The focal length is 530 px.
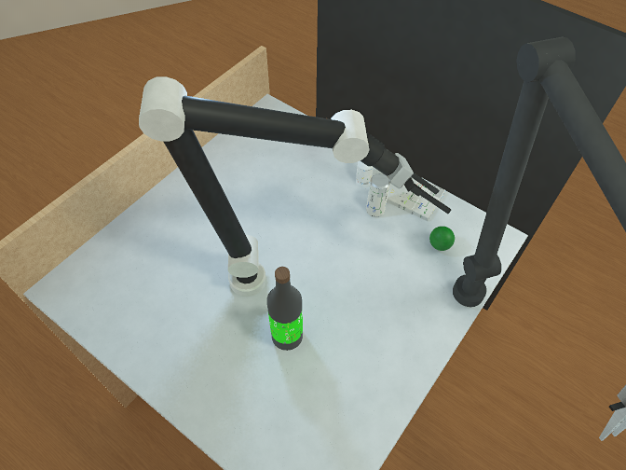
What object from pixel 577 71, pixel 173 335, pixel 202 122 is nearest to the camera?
pixel 202 122

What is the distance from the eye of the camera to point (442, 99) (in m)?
1.729

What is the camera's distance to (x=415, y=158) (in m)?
1.998

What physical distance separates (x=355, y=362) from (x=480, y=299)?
1.154 feet

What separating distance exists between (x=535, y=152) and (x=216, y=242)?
101.3 centimetres

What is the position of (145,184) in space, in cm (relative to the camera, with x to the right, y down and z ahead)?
(-47.6, -14.4, 152.2)

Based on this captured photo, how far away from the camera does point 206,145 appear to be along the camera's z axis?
1651 millimetres

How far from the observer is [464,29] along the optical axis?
4.957ft

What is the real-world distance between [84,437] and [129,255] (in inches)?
41.08

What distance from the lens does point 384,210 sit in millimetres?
1487

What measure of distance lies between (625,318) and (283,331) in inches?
74.39

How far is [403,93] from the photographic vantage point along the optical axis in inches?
71.65

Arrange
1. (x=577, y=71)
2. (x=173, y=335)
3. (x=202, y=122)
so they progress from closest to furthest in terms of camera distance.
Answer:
(x=202, y=122)
(x=173, y=335)
(x=577, y=71)

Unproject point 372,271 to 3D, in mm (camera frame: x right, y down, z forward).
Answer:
(156, 97, 1399)

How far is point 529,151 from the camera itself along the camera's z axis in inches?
38.53

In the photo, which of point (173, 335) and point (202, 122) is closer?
point (202, 122)

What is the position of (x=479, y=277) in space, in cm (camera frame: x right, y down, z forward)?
(38.6, 9.9, 122.4)

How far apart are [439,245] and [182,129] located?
782mm

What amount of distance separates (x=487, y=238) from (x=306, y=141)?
46.1 centimetres

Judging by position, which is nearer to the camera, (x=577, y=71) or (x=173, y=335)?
(x=173, y=335)

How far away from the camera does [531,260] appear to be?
252.9cm

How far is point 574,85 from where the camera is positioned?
0.823 metres
